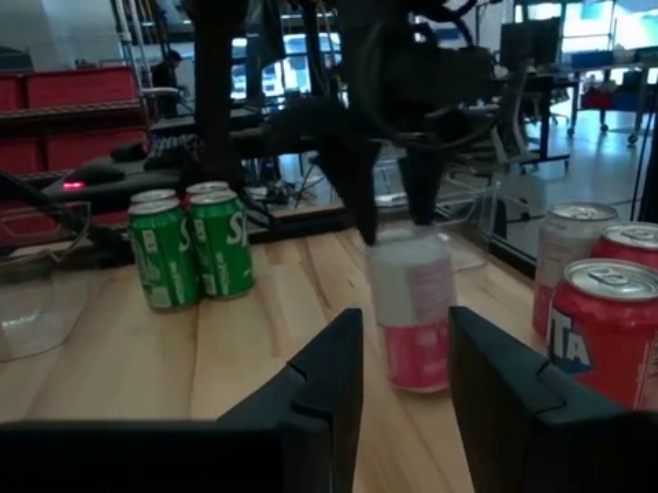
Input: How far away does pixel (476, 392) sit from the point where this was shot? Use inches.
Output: Approximately 3.1 in
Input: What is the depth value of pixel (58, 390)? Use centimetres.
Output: Approximately 40.9 cm
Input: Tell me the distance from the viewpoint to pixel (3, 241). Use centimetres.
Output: Approximately 67.4 cm
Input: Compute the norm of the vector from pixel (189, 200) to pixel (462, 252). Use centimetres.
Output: Approximately 36.7 cm
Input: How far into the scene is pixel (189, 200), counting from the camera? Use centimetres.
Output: Approximately 54.4 cm
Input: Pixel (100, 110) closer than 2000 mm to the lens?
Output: Nope
